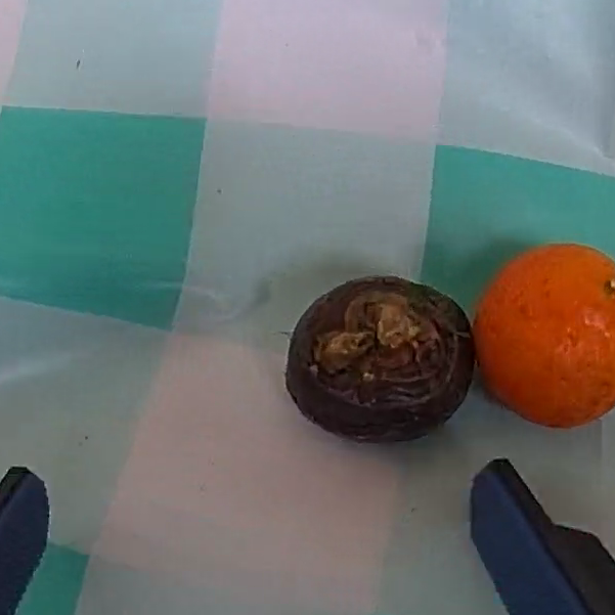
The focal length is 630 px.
To reach the horizontal middle of the picture, the orange seen at (564, 335) must slide left.
If the orange seen at (564, 335) were picked up and set down at the dark brown mangosteen seen at (380, 357), it would have traveled across the image to the left.
